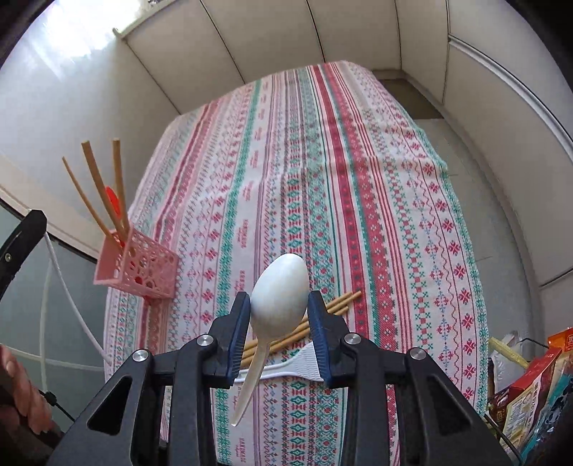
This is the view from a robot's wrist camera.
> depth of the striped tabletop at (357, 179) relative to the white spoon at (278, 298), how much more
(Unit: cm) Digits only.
15.4
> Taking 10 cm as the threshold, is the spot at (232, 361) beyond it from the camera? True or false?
false
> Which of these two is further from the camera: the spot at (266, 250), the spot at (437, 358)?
spot at (266, 250)
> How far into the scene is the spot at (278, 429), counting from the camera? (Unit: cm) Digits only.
17.8
